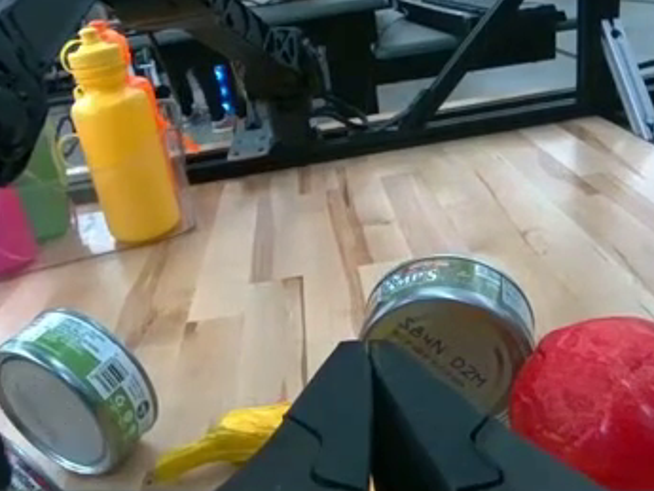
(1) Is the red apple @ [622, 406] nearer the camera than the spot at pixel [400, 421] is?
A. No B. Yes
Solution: A. No
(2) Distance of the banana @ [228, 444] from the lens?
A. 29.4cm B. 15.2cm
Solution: A. 29.4cm
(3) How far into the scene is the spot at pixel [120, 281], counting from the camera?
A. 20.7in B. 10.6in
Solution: A. 20.7in
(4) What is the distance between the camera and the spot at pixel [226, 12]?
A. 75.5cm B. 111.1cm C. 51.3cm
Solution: C. 51.3cm
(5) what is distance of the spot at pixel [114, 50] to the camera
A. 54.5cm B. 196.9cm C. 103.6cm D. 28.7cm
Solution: A. 54.5cm
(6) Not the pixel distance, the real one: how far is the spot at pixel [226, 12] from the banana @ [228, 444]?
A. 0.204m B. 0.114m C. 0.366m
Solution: C. 0.366m
